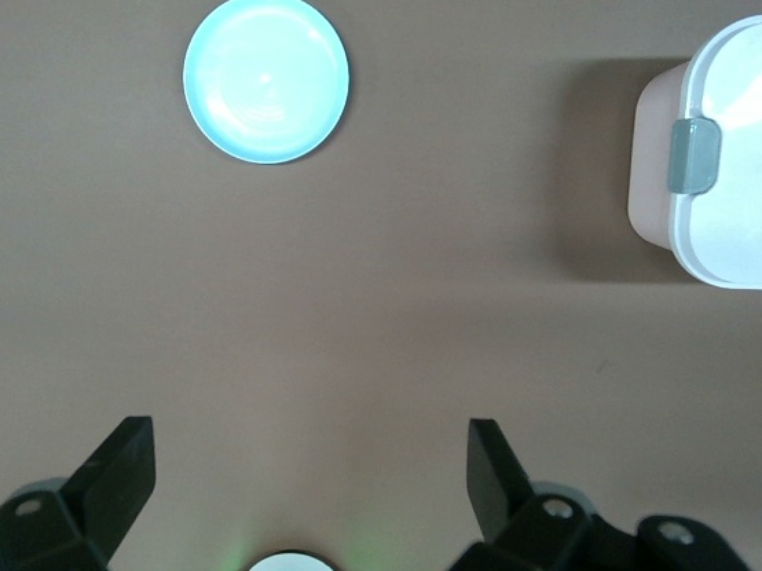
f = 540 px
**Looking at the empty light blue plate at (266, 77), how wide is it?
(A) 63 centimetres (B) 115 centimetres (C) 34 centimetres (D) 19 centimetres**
D

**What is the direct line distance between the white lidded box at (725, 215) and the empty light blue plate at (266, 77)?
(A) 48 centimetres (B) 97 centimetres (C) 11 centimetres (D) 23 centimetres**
A

